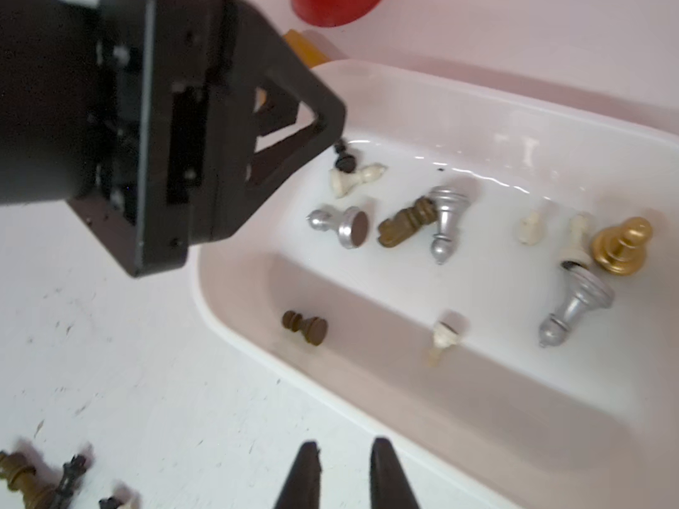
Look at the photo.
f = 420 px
point (424, 41) distance to camera	32.2 centimeters
range to point (363, 268)	27.5 centimeters
real distance point (205, 78) to point (187, 204)	3.3 centimeters
estimated depth of point (305, 353)	27.0 centimeters
